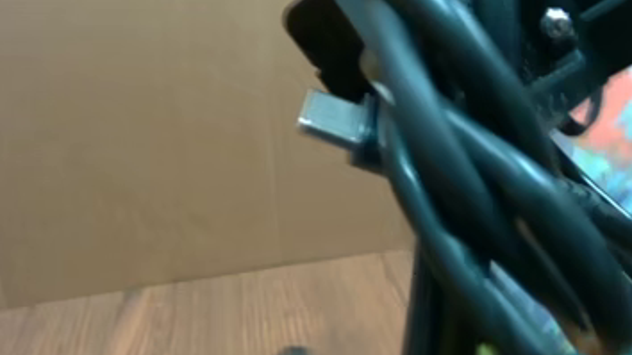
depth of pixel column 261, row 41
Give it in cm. about 75.6 centimeters
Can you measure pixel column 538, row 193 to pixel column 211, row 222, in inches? about 31.3 inches
